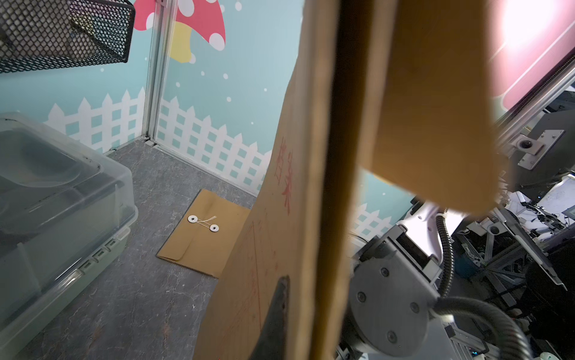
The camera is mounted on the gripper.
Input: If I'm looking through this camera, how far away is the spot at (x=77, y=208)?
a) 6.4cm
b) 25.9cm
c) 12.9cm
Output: b
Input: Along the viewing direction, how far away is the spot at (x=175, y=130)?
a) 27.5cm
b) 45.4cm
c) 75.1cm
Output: c
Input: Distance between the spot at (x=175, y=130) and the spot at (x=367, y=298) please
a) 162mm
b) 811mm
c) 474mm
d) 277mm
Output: b
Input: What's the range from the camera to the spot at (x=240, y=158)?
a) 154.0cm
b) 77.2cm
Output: b
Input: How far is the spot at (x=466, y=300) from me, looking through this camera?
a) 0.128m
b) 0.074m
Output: a
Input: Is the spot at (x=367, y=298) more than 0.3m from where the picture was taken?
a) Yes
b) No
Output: b
